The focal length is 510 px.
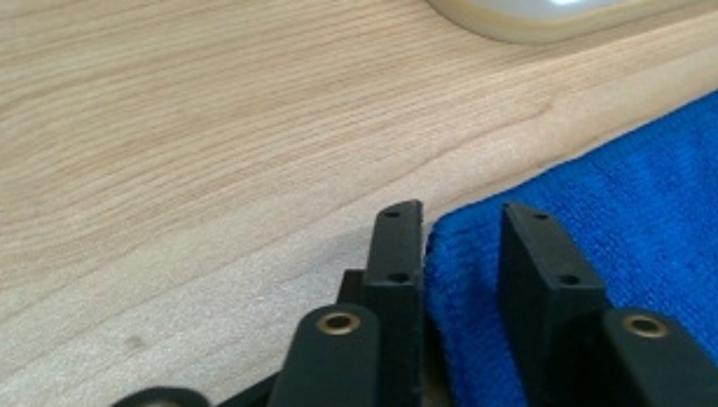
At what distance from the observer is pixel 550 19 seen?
14.9 cm

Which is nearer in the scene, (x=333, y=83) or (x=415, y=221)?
(x=415, y=221)

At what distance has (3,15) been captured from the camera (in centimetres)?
14.4

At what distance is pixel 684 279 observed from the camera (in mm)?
99

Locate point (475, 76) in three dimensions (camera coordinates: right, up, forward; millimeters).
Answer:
(35, 38, 148)

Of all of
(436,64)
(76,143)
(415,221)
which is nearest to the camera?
(415,221)

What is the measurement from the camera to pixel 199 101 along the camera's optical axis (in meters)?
0.134

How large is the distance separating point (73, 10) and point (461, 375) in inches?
5.54

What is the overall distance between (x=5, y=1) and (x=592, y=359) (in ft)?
0.553

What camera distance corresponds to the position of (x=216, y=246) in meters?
0.113

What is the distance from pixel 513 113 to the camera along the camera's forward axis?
0.461 ft

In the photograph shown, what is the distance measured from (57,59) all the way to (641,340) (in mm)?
147

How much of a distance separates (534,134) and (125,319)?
0.356ft

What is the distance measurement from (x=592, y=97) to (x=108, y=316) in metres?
0.138

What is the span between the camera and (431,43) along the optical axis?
0.506 ft

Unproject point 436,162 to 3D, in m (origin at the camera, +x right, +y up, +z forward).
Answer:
(0.020, 0.011, 0.129)

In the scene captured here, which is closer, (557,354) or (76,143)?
(557,354)

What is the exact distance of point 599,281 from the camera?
0.069m

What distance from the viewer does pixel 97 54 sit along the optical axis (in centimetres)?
14.0

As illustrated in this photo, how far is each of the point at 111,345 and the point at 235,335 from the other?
23 mm

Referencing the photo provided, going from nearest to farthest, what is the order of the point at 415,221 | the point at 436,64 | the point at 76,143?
the point at 415,221
the point at 76,143
the point at 436,64

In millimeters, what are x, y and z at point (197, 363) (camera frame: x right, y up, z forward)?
(-31, -31, 100)

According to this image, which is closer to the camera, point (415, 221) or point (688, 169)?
point (415, 221)
